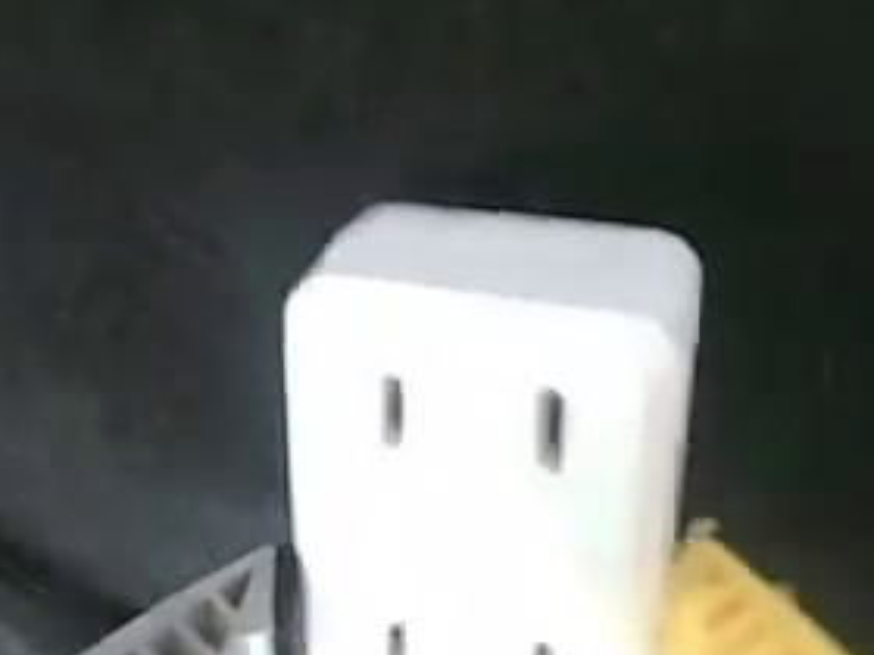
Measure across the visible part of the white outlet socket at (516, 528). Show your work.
Real size ≈ 3.1 cm
Edges: (287, 504), (669, 545)
Size in pixels = sqrt((669 - 287)^2 + (545 - 504)^2) = 384 px
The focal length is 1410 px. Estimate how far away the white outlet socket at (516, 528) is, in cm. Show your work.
Depth = focal length * real size / size in pixels = 1410 * 3.1 / 384 = 11.4 cm
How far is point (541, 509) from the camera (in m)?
0.11
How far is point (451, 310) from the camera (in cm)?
10.6
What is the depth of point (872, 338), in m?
0.13
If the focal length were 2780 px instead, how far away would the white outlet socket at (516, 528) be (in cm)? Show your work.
Depth = focal length * real size / size in pixels = 2780 * 3.1 / 384 = 22.4 cm
